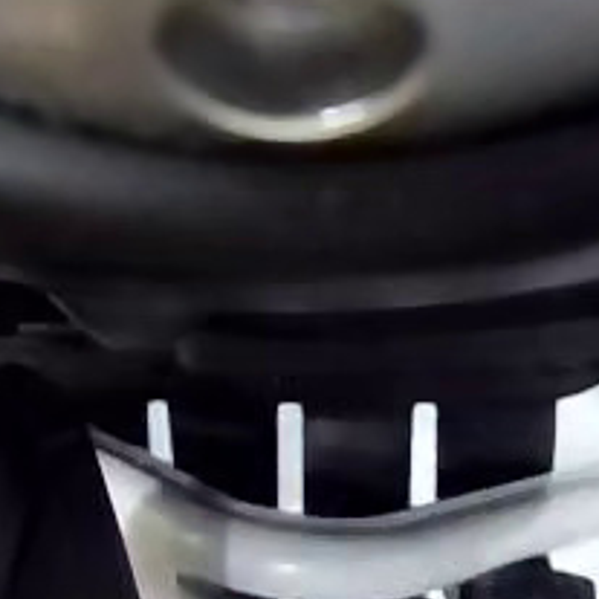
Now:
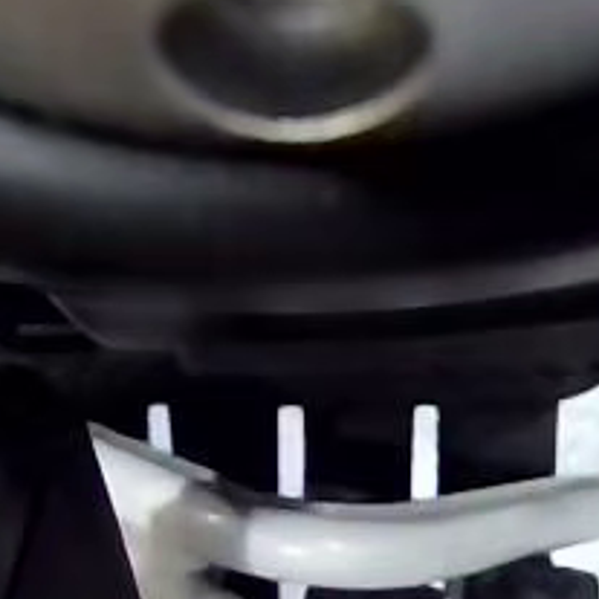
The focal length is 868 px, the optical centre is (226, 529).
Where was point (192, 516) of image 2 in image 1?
moved
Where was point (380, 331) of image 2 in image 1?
on the gripper
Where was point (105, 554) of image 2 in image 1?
on the gripper
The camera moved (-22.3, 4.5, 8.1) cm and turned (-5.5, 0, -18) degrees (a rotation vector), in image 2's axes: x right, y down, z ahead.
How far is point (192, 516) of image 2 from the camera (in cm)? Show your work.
Match in image 1: it moved, so can't triangulate
Estimated depth ≈ 9.6 cm
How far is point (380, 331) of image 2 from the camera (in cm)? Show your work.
Match in image 1: it moves with the camera, so can't triangulate
Estimated depth ≈ 6.8 cm
